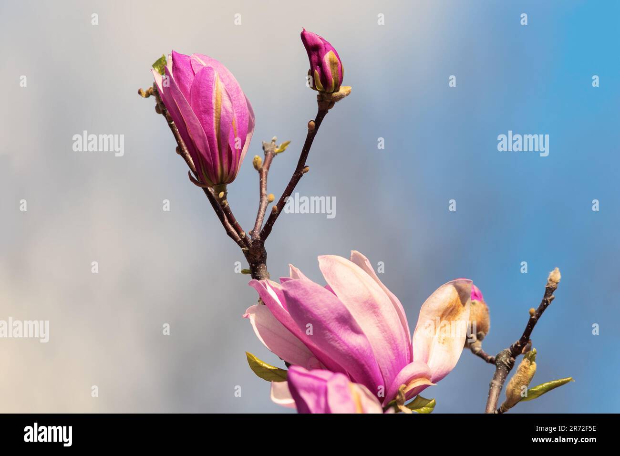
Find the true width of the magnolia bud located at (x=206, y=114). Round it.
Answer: About 5 cm.
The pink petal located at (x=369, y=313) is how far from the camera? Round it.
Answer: About 44 cm.
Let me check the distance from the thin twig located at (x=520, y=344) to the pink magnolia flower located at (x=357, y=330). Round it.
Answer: About 15 cm.
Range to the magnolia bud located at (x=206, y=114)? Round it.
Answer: About 50 cm.
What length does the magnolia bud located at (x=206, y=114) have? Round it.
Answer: About 8 cm.
